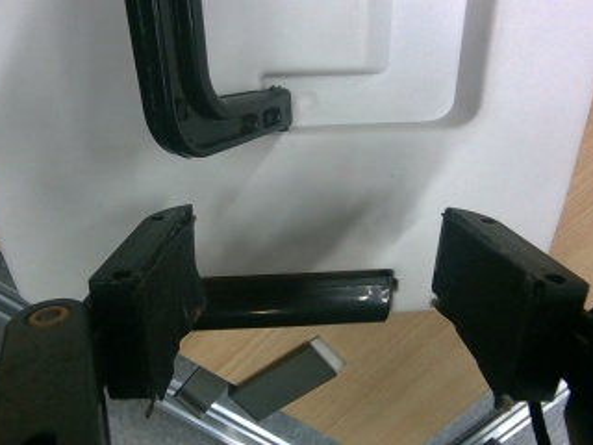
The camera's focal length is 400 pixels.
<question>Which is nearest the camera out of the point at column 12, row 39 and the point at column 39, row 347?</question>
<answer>The point at column 39, row 347.</answer>
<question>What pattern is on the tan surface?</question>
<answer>A wood grain pattern</answer>
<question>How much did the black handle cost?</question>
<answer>Can't tell from the photo</answer>
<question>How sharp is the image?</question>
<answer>It is a little soft and grainy, but the main shapes are clear.</answer>
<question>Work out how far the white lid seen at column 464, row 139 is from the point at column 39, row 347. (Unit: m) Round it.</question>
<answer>Approx. 0.11 m.</answer>
